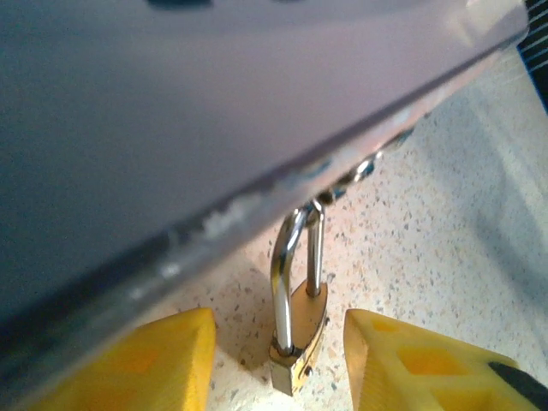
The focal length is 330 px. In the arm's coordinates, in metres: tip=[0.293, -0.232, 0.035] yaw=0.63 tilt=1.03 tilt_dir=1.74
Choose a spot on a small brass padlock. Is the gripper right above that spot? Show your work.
Small brass padlock: at (300, 312)
Spot straight below the gripper: (275, 327)
Gap right in the picture ≈ 0.016 m
Gap up in the picture ≈ 0.006 m
Picture right, in the arm's axes = (cos(yaw), sin(yaw)) = (cos(0.63), sin(0.63)) = (0.808, 0.589)
Picture up, in the arm's axes = (-sin(yaw), cos(yaw)) = (-0.589, 0.808)
Move = gap right * picture right + gap up * picture up = 0.016 * (0.808, 0.589) + 0.006 * (-0.589, 0.808) = (0.009, 0.014) m
Goal = tip + move = (0.293, -0.232) + (0.009, 0.014) = (0.302, -0.218) m
Length of the move = sqrt(0.009^2 + 0.014^2) = 0.017 m
Lined up (within 0.02 m)? 0.017 < 0.02, so yes
